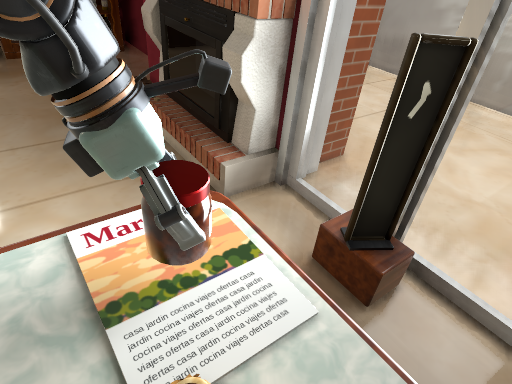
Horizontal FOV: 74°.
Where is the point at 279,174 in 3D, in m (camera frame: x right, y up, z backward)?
(0.134, 0.100, -1.940)

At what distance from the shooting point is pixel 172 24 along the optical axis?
78.07 inches

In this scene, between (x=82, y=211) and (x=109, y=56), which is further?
(x=82, y=211)

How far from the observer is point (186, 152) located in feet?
6.730

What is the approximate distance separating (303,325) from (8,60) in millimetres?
4047

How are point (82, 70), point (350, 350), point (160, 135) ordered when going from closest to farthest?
point (82, 70), point (160, 135), point (350, 350)

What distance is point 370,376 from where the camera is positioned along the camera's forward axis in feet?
1.136

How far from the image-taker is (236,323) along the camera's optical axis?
375 mm

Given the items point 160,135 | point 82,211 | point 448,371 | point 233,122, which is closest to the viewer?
point 160,135

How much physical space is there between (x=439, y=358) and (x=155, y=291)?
3.907 feet

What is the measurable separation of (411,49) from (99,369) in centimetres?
98.4

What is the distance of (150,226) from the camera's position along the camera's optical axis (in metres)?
0.337

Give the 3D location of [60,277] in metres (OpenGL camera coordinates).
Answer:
(-0.235, -0.103, -0.409)

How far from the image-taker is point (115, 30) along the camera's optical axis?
3.716m

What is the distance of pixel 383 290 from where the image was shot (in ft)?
4.378

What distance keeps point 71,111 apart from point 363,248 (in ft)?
3.976

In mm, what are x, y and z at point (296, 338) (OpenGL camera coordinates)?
(44, -161, -373)

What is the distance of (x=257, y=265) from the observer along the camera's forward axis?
44.7 centimetres

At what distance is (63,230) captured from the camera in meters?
0.475

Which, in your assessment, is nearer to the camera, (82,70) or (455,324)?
(82,70)

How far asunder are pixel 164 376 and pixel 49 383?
0.104 metres

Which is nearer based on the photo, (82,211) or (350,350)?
(350,350)

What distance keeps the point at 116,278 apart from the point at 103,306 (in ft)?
0.129
